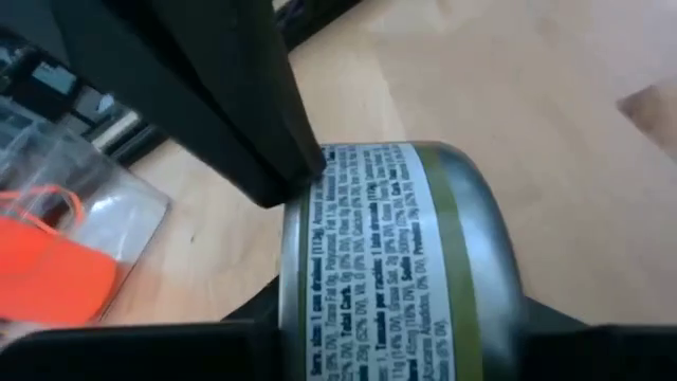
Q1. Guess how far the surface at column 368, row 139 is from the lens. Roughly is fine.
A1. I'd estimate 24cm.

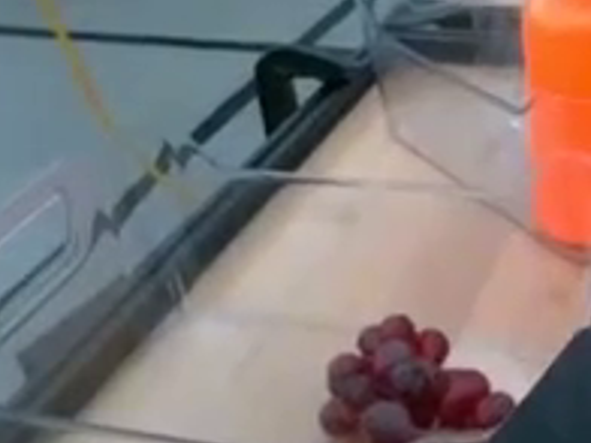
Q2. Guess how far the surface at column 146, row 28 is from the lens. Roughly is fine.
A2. I'd estimate 315cm.

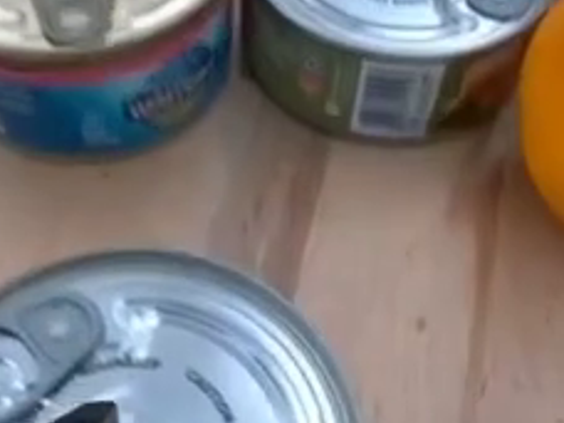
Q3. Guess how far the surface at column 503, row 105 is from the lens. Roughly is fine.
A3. I'd estimate 23cm.

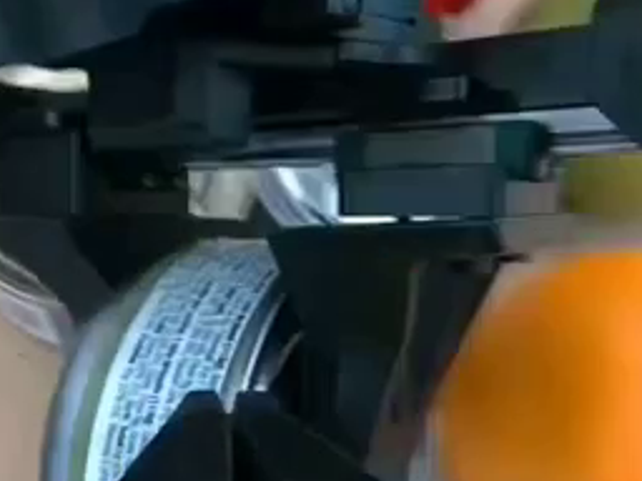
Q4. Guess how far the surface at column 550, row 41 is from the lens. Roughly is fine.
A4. I'd estimate 13cm.

